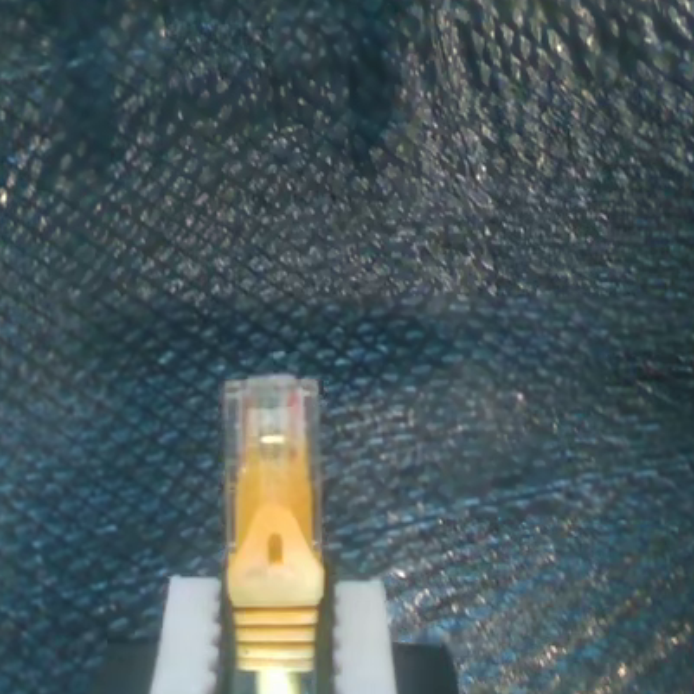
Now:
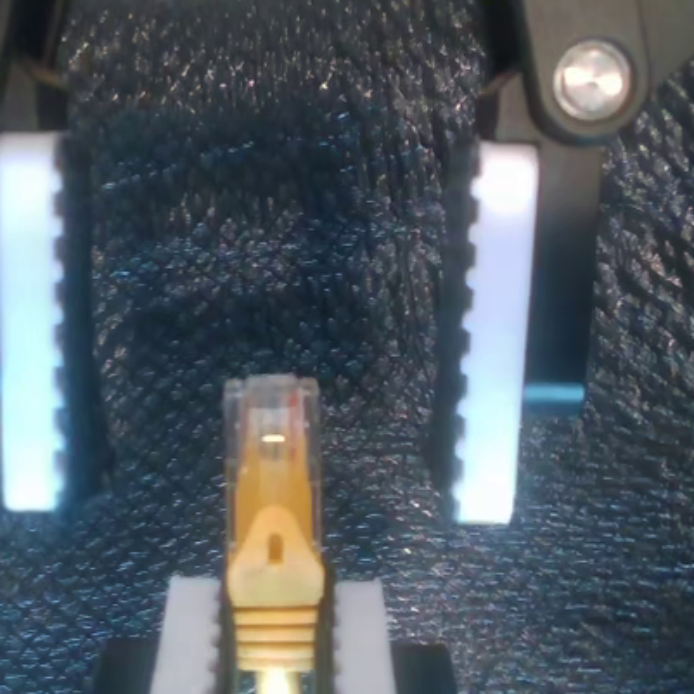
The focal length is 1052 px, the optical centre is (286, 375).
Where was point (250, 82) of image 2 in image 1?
out of view
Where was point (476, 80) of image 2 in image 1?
out of view
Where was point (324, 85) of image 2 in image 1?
out of view
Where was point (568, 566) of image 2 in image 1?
[620, 326]
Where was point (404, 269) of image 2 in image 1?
[434, 33]
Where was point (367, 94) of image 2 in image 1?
out of view
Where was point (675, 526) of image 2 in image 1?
out of view
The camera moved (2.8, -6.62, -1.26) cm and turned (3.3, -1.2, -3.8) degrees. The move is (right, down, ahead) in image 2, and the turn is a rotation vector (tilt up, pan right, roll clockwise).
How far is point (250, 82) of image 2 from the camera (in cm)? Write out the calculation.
Match in image 1: out of view, so can't triangulate
Depth by eye ~ 47.0 cm
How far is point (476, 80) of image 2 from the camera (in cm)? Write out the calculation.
Match in image 1: out of view, so can't triangulate
Depth by eye ~ 47.1 cm
